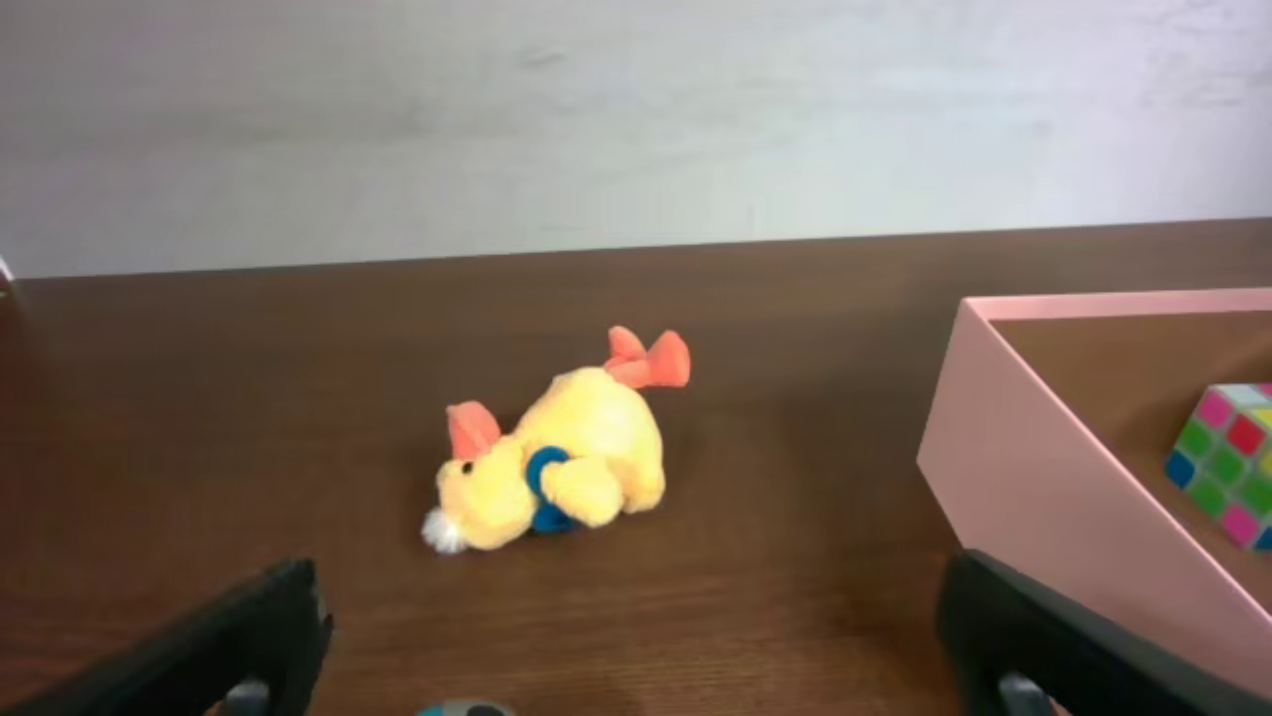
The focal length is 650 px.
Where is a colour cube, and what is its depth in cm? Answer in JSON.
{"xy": [1221, 456], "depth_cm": 31.1}
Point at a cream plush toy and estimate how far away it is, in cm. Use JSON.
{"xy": [545, 478], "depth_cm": 29.7}
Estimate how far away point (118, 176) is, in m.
0.571
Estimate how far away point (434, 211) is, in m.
0.602
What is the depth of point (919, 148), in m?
0.595
